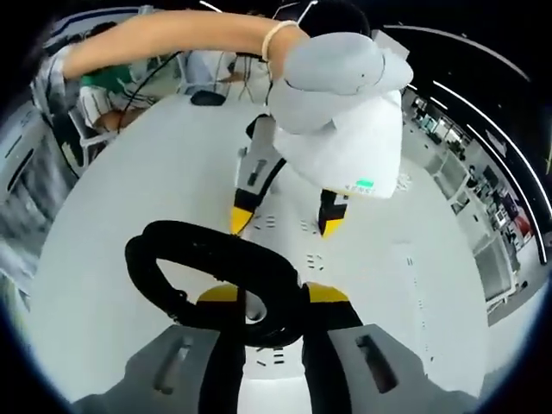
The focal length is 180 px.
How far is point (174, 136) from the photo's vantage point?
30.2cm

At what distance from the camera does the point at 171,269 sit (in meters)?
0.16

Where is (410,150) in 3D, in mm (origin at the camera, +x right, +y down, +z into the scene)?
(1962, -798, 2002)

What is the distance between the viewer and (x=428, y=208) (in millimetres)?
409

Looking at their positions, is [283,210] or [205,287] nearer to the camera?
[205,287]

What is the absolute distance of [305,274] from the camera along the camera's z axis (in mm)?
191

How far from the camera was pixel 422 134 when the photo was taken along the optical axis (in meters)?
1.89

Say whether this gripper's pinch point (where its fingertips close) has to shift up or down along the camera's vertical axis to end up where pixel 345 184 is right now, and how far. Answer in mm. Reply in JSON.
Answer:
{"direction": "up", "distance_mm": 66}

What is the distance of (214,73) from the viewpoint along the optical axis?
1.04 m

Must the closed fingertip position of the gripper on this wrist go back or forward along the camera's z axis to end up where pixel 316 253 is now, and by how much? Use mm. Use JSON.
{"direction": "forward", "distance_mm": 87}

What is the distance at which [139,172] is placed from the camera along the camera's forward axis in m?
0.23

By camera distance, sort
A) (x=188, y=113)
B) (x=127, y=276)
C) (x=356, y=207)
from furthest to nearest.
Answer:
(x=188, y=113)
(x=356, y=207)
(x=127, y=276)

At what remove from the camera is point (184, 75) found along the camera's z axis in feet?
3.46

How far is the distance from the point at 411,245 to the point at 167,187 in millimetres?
440

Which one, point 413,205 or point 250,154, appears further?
point 413,205

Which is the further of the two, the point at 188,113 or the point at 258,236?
the point at 188,113

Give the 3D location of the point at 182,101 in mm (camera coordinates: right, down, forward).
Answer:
(-266, -301, 413)

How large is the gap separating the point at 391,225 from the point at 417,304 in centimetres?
15.9

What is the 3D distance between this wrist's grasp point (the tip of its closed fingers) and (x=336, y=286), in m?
0.10

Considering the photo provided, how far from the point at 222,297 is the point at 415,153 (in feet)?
9.27

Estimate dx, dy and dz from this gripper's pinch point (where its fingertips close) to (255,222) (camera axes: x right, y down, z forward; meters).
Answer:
(-0.033, -0.036, 0.083)

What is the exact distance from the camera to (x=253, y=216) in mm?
198

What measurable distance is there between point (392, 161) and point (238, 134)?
0.34 m

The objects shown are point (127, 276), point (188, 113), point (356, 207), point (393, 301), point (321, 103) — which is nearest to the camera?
point (321, 103)

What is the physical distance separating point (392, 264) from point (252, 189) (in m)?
0.25

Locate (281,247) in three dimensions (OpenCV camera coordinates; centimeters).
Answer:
(0.8, 4.6, 20.1)

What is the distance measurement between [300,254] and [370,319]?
5.13 inches
